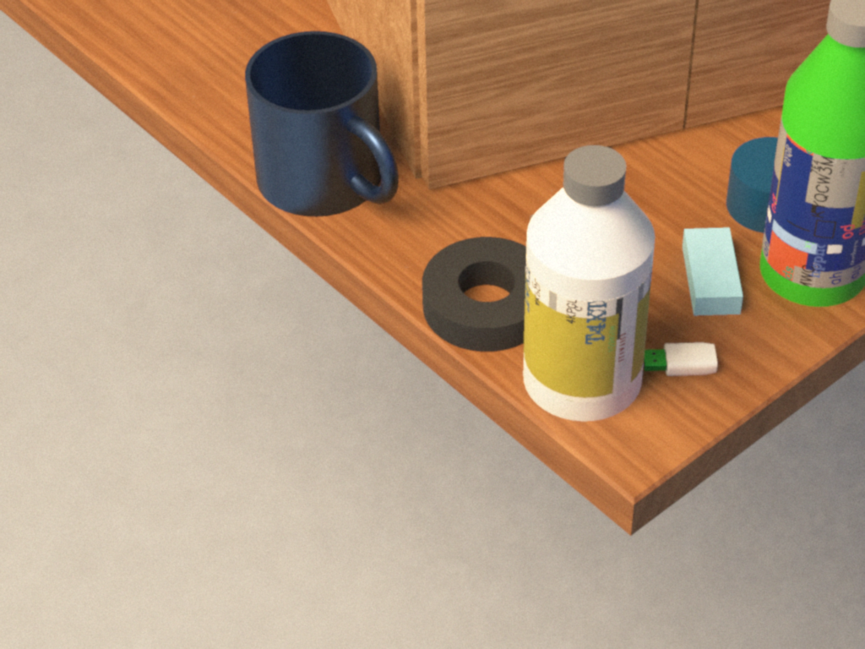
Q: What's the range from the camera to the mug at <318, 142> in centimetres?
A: 107.4
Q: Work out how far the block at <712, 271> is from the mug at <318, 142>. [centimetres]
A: 23.4
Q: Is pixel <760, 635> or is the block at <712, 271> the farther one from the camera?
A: pixel <760, 635>
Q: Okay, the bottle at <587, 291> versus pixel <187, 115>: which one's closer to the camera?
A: bottle at <587, 291>
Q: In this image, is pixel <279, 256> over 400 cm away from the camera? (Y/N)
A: N
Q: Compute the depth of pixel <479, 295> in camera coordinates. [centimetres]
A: 106.8
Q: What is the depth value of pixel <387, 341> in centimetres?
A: 223.0
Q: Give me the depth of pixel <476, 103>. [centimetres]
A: 109.1
